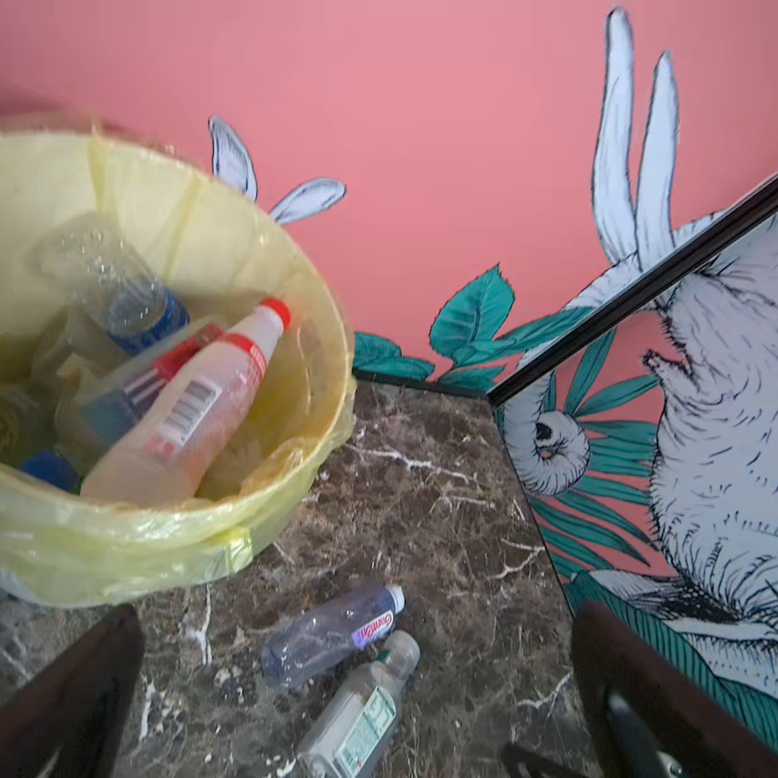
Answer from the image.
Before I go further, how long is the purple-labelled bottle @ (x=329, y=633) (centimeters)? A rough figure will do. ~18 cm
